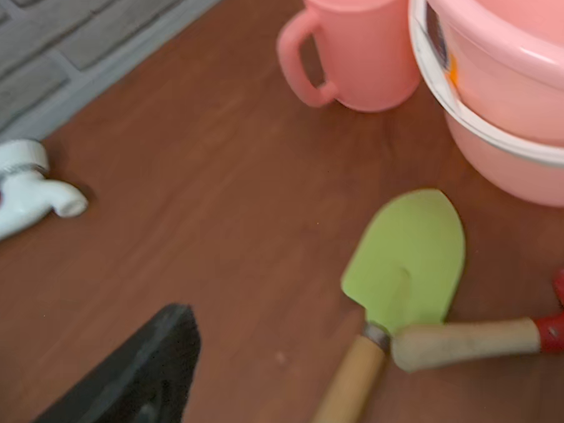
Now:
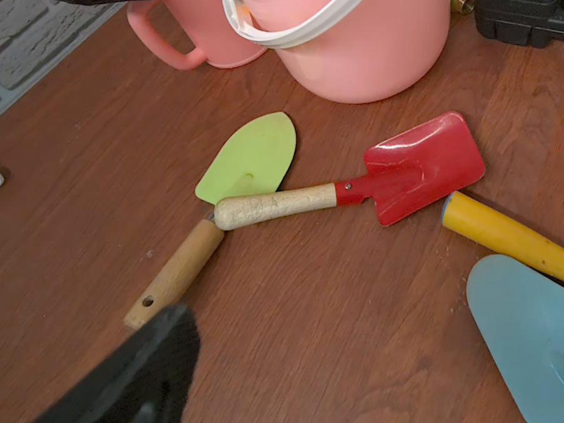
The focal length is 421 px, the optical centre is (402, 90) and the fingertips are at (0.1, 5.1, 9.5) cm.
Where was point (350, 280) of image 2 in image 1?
out of view
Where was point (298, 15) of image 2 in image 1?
[556, 124]
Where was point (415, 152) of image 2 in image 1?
out of view
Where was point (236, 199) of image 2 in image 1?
[424, 331]
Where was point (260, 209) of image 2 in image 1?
[452, 351]
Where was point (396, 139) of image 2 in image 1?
out of view
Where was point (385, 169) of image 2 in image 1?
out of view
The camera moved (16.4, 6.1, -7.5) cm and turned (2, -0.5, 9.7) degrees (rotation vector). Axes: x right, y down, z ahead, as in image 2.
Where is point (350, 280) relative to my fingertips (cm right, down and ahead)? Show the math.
Same point in image 1: out of view, so can't triangulate
Depth by eye ≈ 30.9 cm
Right of the camera ≈ -3.8 cm
Down from the camera ≈ 13.1 cm
From the fingertips = (right, down, depth) - fingertips = (-3.8, 13.1, 30.9) - (0.1, 5.1, 9.5) = (-3.9, 8.0, 21.4) cm
If I closed now, would that point be between the fingertips? no
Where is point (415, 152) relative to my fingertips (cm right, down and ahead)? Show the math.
Same point in image 1: out of view, so can't triangulate
Depth by eye ≈ 34.9 cm
Right of the camera ≈ 1.0 cm
Down from the camera ≈ 4.8 cm
From the fingertips = (right, down, depth) - fingertips = (1.0, 4.8, 34.9) - (0.1, 5.1, 9.5) = (0.9, -0.3, 25.4) cm
If I closed now, would that point be between the fingertips? no
